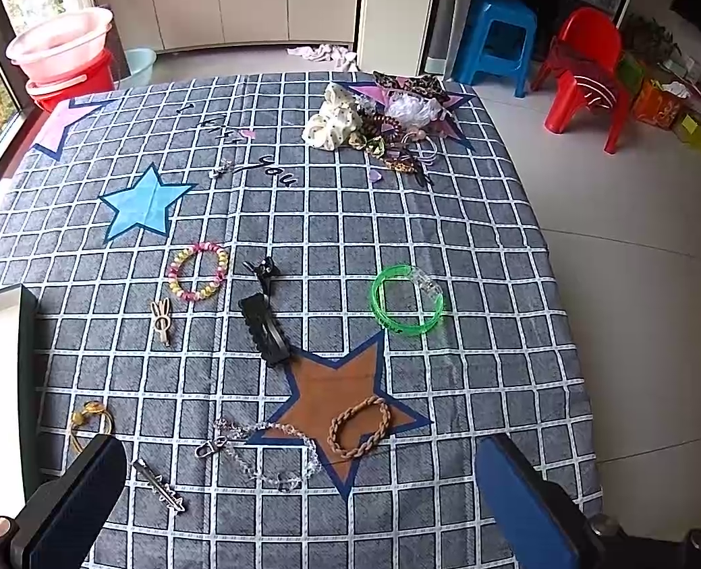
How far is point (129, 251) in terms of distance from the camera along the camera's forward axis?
429mm

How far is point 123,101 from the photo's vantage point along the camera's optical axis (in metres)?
0.588

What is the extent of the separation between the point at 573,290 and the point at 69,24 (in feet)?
6.535

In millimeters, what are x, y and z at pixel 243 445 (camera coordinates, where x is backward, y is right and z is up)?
(-337, -93, -142)

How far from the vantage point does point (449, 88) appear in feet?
2.195

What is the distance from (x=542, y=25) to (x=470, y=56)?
438 millimetres

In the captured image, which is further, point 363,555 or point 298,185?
point 298,185

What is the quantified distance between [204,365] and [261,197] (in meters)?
0.217

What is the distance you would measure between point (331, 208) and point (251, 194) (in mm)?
99

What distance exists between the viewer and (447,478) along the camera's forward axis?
339mm

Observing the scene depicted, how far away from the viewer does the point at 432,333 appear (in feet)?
1.360

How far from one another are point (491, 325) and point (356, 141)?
0.292m

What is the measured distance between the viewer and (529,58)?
158.5 centimetres

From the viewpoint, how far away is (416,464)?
344 mm

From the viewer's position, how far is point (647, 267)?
1.271 metres

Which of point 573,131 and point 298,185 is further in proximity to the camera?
point 573,131

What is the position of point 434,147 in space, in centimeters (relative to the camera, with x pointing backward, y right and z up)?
(-55.2, 12.1, 19.1)

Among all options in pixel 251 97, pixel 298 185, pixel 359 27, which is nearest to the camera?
pixel 298 185

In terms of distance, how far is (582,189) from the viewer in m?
1.416

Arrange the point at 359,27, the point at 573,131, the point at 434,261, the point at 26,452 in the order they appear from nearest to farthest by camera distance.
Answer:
the point at 26,452
the point at 434,261
the point at 359,27
the point at 573,131

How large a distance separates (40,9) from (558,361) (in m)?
2.081

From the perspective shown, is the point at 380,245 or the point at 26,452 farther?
the point at 380,245

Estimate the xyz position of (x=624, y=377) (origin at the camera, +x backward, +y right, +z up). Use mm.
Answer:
(-1034, 838, -253)
